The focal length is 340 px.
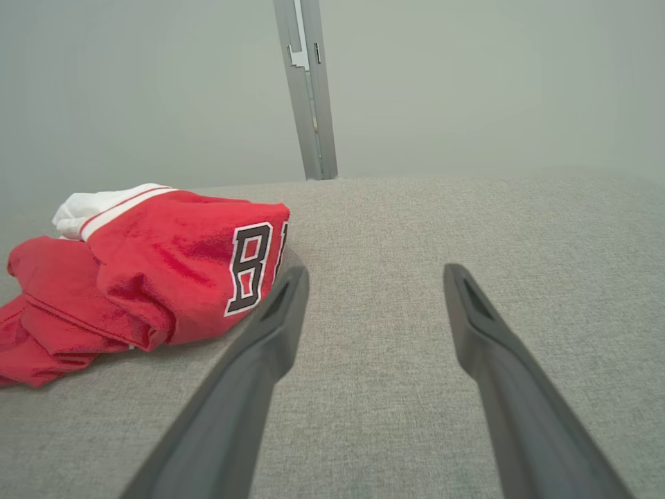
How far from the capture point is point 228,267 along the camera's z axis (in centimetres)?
24.3

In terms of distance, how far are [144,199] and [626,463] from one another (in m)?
0.32

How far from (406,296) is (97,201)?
0.24 meters

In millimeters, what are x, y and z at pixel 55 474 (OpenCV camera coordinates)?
(-145, 118, 184)

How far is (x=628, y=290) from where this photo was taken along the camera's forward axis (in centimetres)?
23.1

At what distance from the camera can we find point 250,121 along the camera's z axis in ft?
2.35

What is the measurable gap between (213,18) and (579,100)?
73.5 cm

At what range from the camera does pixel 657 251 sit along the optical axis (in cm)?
26.5

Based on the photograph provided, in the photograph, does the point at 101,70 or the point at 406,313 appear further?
the point at 101,70

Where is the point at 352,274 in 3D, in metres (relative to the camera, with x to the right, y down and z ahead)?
(0.017, 0.020, 0.274)

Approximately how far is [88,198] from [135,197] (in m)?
0.07

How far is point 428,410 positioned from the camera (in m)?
0.18

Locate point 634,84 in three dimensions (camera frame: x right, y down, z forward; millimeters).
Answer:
(624, -342, 633)

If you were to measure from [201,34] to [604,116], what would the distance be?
82.9cm

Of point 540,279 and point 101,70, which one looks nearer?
point 540,279

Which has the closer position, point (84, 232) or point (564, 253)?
point (84, 232)

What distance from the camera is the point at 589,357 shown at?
19.3 cm

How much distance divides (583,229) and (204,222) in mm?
326

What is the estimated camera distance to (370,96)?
0.68 meters

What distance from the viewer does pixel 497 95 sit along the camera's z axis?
26.10 inches

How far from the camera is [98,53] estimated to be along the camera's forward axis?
2.140 ft

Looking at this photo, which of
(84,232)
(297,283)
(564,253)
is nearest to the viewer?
(297,283)

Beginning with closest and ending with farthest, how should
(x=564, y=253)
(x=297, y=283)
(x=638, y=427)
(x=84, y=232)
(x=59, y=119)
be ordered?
(x=297, y=283), (x=638, y=427), (x=84, y=232), (x=564, y=253), (x=59, y=119)
